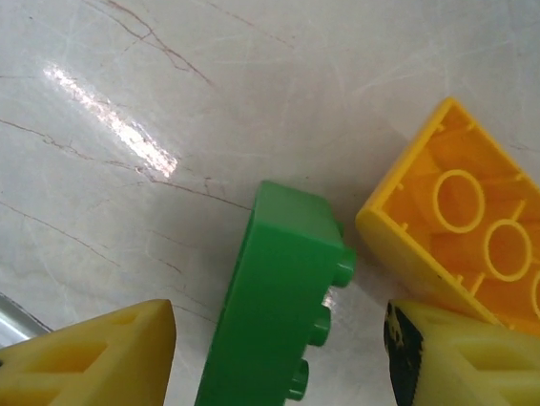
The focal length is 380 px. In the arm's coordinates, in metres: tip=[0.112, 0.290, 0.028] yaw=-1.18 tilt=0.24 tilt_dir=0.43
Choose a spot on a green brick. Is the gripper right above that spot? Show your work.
Green brick: at (278, 301)
Going straight down, the gripper lands at: (279, 319)
Gap right in the image ~ 0.000 m
Gap up in the image ~ 0.014 m
Image right, in the arm's axes = (cos(yaw), sin(yaw)) = (cos(-1.18), sin(-1.18)) = (0.381, -0.925)
Image up, in the arm's axes = (-sin(yaw), cos(yaw)) = (0.925, 0.381)
Move = gap right * image right + gap up * image up = 0.000 * (0.381, -0.925) + 0.014 * (0.925, 0.381) = (0.013, 0.005) m
Goal = tip + move = (0.112, 0.290) + (0.013, 0.005) = (0.125, 0.295) m
Distance to move = sqrt(0.013**2 + 0.005**2) = 0.014 m
Lined up (within 0.02 m)? 0.014 < 0.02, so yes
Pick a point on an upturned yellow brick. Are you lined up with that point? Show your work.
Upturned yellow brick: at (488, 234)
Going straight down, the gripper lands at: (279, 319)
Gap right in the image ~ 0.046 m
Gap up in the image ~ 0.024 m
Image right, in the arm's axes = (cos(yaw), sin(yaw)) = (cos(-1.18), sin(-1.18)) = (0.381, -0.925)
Image up, in the arm's axes = (-sin(yaw), cos(yaw)) = (0.925, 0.381)
Move = gap right * image right + gap up * image up = 0.046 * (0.381, -0.925) + 0.024 * (0.925, 0.381) = (0.040, -0.033) m
Goal = tip + move = (0.112, 0.290) + (0.040, -0.033) = (0.152, 0.257) m
Distance to move = sqrt(0.040**2 + (-0.033)**2) = 0.052 m
Lined up (within 0.02 m)? 0.052 >= 0.02, so no
